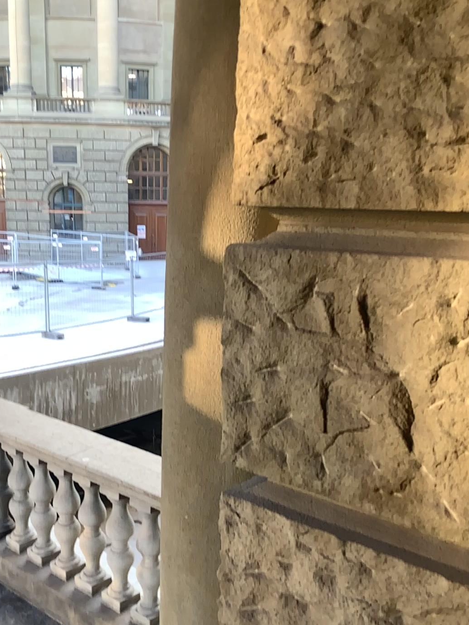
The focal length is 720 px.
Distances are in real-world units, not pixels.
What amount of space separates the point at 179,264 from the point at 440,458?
104 cm

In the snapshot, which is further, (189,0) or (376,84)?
(189,0)

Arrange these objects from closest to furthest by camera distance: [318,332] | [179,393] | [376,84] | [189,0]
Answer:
[376,84]
[318,332]
[189,0]
[179,393]

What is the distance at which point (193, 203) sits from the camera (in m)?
1.95

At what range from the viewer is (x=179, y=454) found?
206 cm

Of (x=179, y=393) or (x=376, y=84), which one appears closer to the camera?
(x=376, y=84)

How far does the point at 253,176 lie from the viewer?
132 centimetres

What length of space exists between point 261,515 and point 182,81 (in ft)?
3.75

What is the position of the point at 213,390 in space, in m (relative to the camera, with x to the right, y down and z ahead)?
(-0.06, 0.21, 1.94)

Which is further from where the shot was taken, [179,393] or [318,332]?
[179,393]

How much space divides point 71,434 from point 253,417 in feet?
8.97

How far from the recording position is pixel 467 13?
105 centimetres

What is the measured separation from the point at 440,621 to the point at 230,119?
48.8 inches

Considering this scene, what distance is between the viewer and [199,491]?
6.68 feet

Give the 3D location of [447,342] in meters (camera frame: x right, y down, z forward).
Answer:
(0.32, 0.05, 1.11)

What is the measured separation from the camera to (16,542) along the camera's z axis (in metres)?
4.17

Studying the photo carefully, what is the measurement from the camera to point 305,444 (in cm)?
131

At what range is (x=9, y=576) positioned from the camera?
4054mm

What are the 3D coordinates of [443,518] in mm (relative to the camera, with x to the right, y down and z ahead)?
(333, 329, 1144)

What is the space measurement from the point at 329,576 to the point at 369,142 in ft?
2.53

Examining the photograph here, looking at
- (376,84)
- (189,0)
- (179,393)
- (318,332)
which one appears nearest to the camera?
(376,84)

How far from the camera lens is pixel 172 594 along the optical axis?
7.07 feet

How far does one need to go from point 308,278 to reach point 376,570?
52cm
